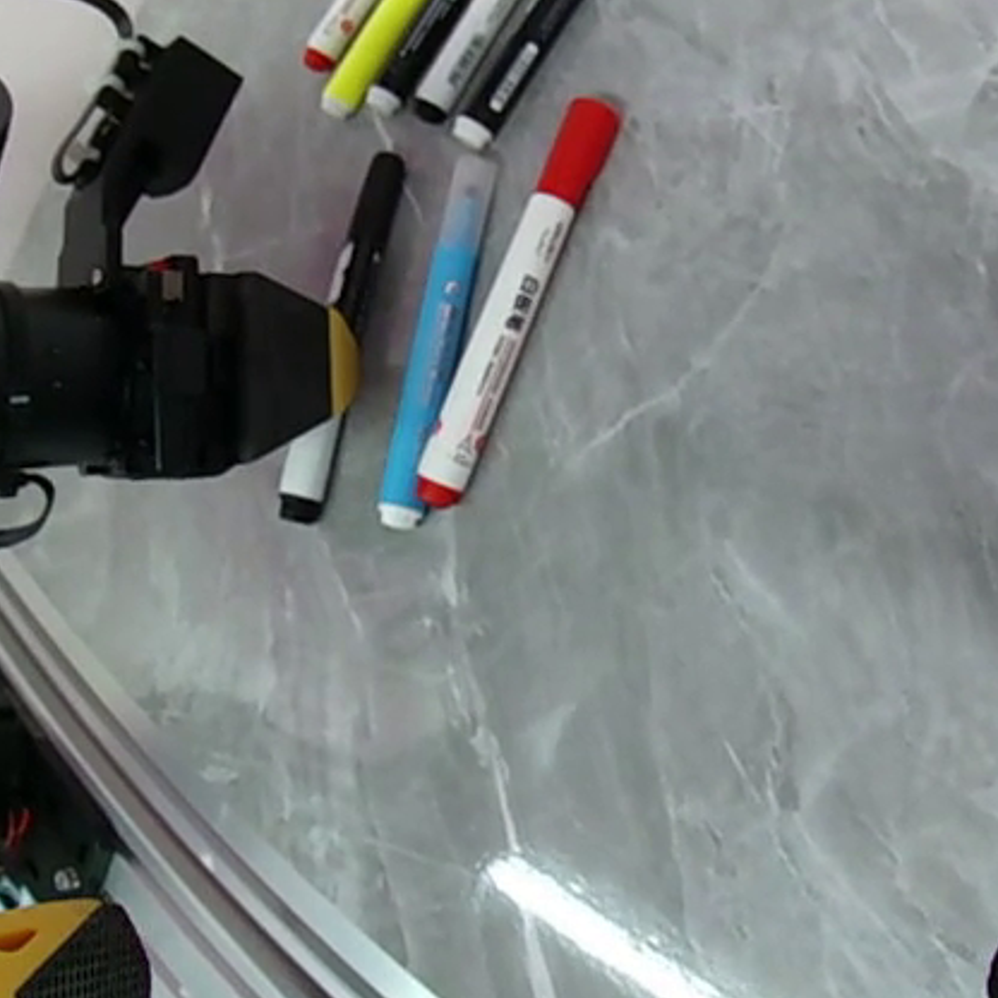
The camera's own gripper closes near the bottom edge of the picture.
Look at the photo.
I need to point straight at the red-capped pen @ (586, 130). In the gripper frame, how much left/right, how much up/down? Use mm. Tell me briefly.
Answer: Go 6 millimeters right and 37 millimeters up.
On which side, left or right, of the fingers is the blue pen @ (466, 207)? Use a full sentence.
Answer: Aligning the TCP with the blue pen @ (466, 207) requires a shift to the left.
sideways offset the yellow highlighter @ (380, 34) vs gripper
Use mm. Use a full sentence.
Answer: Taken left-right from the claw, the yellow highlighter @ (380, 34) is located 80 millimeters left.
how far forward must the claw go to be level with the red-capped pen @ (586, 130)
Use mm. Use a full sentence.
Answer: In the pointing direction, the distance still to close between the jaws and the red-capped pen @ (586, 130) is 285 millimeters.
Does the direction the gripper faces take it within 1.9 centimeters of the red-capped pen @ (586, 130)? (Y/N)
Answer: N
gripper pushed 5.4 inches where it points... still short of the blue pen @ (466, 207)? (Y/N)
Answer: Y
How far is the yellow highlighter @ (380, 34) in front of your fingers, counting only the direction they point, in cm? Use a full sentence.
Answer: The yellow highlighter @ (380, 34) lies ahead of the gripper tips, along the gripper axis, by 38.6 centimeters.
